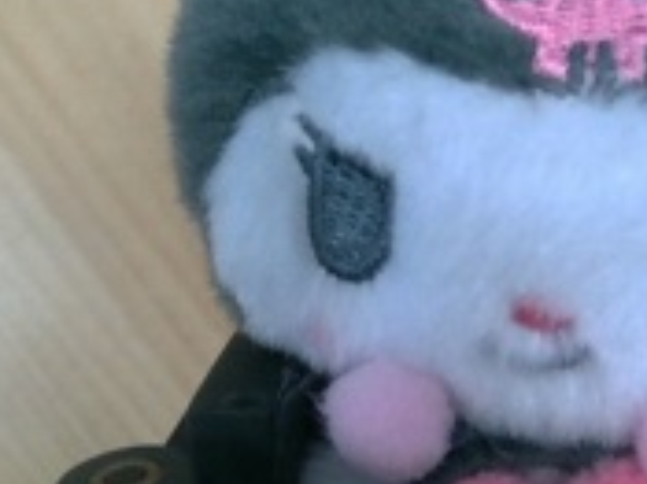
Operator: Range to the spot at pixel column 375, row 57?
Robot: ~6.5 cm
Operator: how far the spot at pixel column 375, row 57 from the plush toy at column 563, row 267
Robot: ~2.3 cm
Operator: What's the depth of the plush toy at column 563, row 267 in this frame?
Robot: ~6.3 cm
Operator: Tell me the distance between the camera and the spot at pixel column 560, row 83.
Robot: ~6.1 cm
